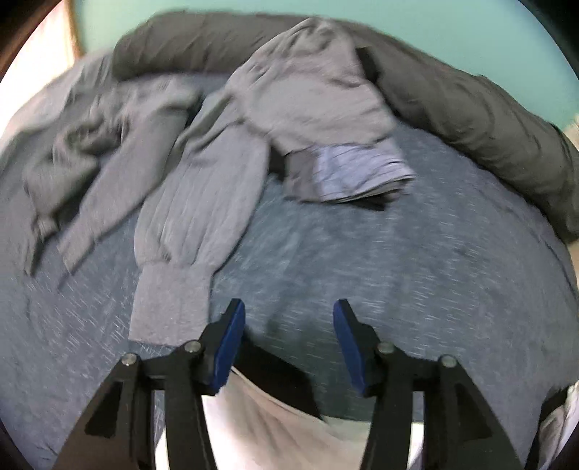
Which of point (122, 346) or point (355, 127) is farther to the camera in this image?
point (355, 127)

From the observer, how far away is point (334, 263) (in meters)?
0.234

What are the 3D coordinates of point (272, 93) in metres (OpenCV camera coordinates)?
(-0.029, -0.263, 0.316)

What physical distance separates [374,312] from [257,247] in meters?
0.141

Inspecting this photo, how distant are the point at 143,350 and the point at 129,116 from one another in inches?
12.52

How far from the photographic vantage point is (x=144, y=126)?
0.738 feet

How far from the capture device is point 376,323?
20.4 cm

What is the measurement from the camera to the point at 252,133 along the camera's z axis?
0.986 ft

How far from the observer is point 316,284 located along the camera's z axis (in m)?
0.220

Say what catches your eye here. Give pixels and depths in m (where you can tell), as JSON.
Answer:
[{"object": "dark rolled duvet", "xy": [470, 119]}, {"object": "grey sweater", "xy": [188, 224], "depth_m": 0.226}]

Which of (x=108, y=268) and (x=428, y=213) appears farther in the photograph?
(x=428, y=213)

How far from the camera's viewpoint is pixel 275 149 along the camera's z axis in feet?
0.962

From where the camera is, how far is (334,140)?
28.5 cm

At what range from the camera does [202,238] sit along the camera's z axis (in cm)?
22.0

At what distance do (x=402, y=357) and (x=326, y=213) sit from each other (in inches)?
8.45

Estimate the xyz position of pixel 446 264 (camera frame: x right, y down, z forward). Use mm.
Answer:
(213, 26, 246)

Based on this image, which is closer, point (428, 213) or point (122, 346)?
point (122, 346)

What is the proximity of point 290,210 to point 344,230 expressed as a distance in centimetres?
6.9
